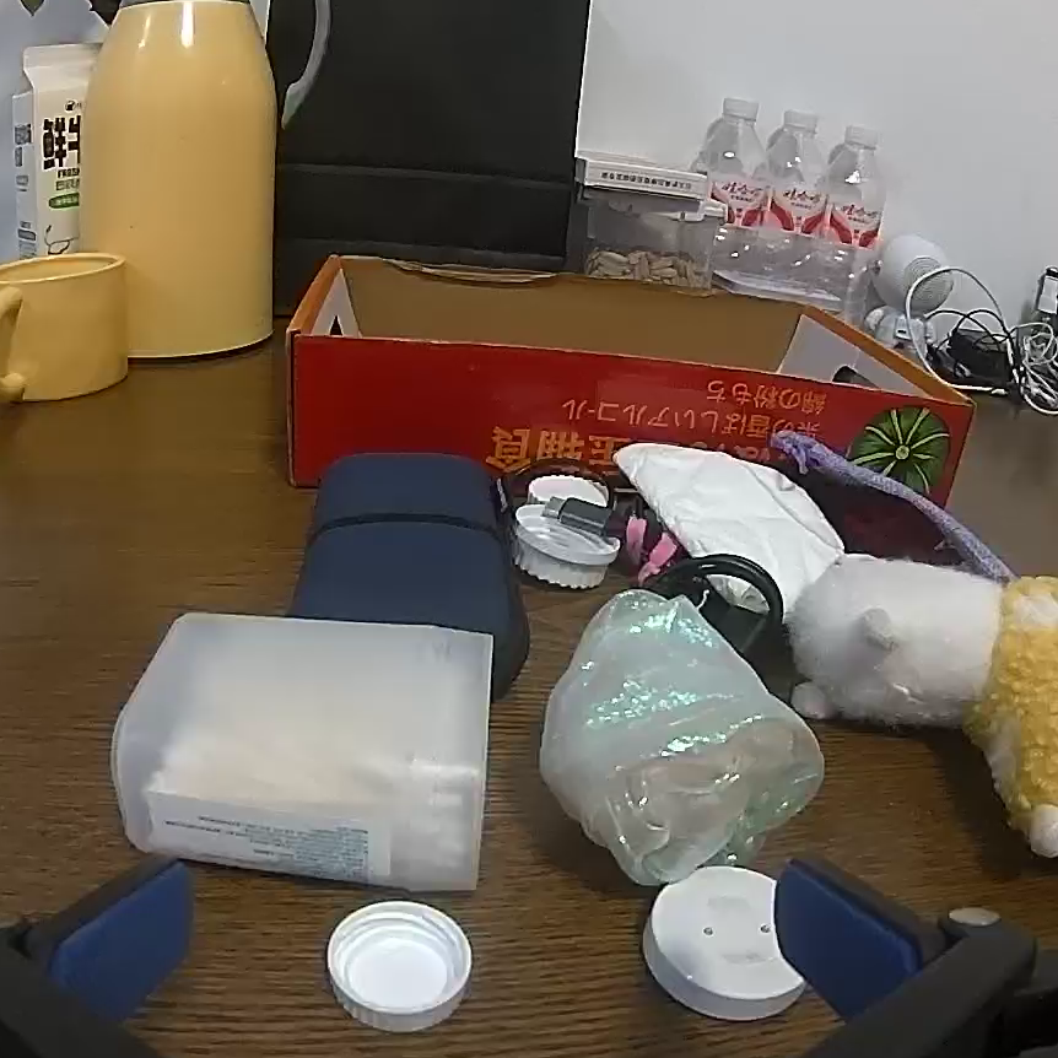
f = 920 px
Q1. If you cut out the white round lid and the white bottle cap at x=400, y=961 and pasted them in a row reversing their left-to-right order, which would be leftmost, the white bottle cap at x=400, y=961 or the white round lid?
A1. the white round lid

Q2. If I nudge the white round lid closer to the white bottle cap at x=400, y=961, which way does it travel in the photo, right or left?
A2. left

